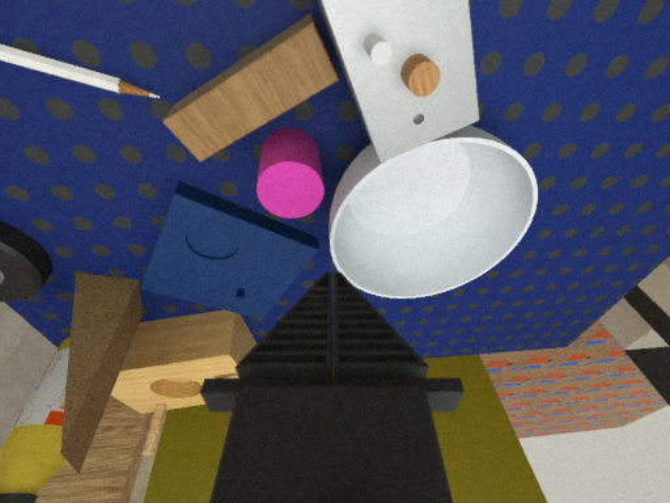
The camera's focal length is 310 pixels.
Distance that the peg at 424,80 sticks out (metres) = 0.013
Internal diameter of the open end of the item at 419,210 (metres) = 0.134
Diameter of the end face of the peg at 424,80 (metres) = 0.013
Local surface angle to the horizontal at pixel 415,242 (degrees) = 59
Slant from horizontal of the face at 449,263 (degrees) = 80
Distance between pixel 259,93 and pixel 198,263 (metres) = 0.159
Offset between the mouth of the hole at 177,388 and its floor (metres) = 0.018
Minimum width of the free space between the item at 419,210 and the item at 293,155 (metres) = 0.009
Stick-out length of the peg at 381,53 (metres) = 0.017
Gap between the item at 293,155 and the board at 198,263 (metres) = 0.038
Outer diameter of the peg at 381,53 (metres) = 0.007
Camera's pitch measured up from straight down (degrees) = 45
